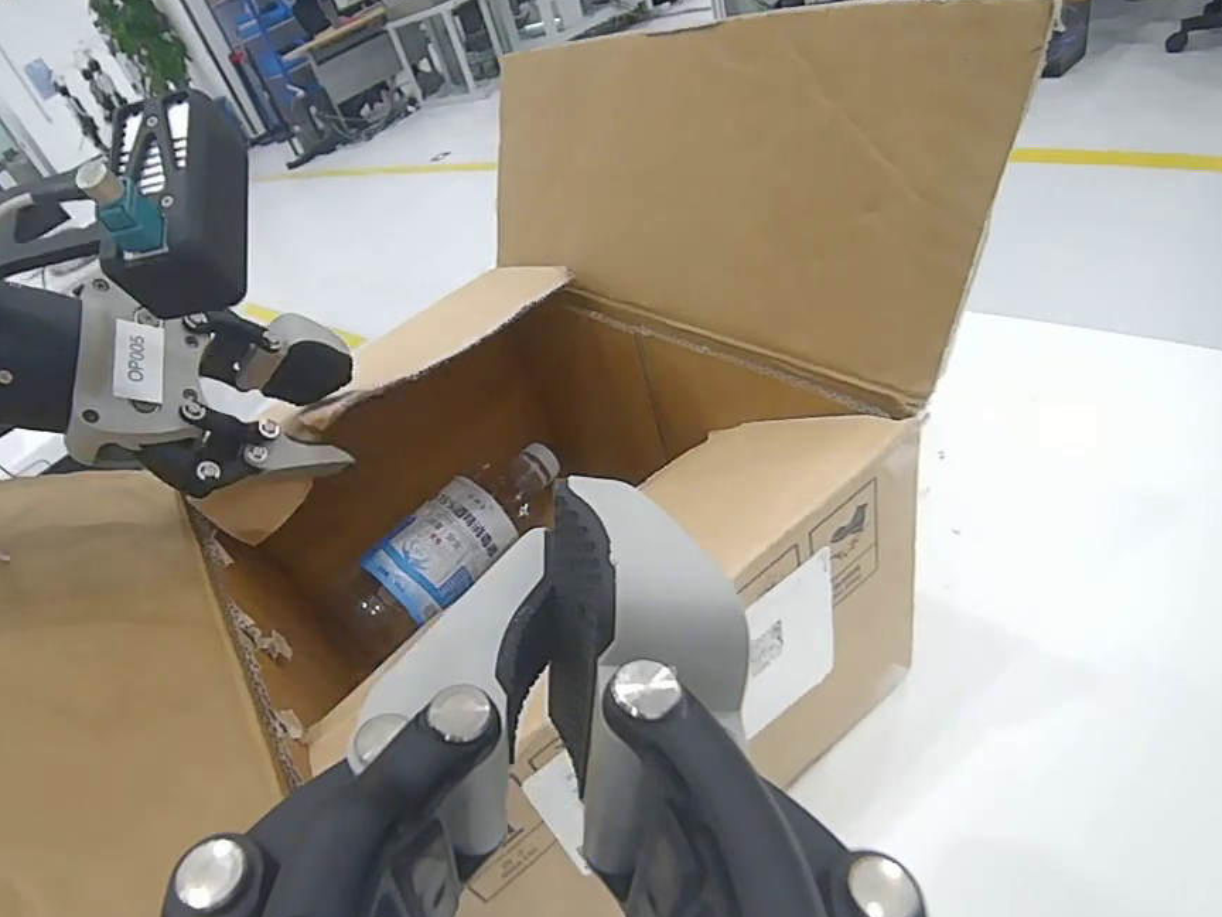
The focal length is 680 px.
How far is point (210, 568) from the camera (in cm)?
28.3
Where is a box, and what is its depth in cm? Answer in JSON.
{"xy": [50, 718], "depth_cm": 20.5}
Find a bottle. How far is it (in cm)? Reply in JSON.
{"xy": [446, 546], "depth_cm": 36.6}
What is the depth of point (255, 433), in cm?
30.4
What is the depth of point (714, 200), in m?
0.27
